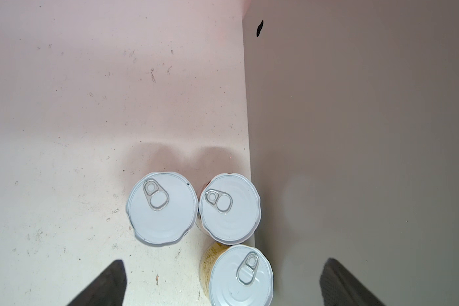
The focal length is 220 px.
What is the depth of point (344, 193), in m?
0.166
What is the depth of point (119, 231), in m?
0.274
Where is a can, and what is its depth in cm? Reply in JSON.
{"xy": [162, 204], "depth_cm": 23.8}
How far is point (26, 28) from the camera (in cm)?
30.3
